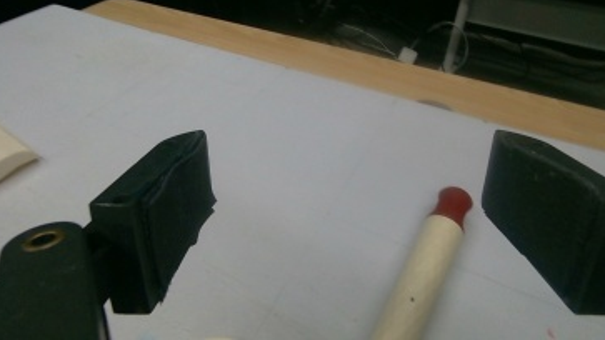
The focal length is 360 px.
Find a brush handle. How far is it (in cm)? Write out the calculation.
Position in the image: (407, 309)
Edges: (406, 260), (443, 276)
Size in the image = √((443 − 406)² + (276 − 260)²) = 40 px
Actual size ≈ 2.0 cm
Depth = focal length × actual size / size in the image = 360 × 2.0 / 40 = 18.0 cm
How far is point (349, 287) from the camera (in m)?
0.206
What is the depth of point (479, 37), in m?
1.705
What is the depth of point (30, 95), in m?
0.347
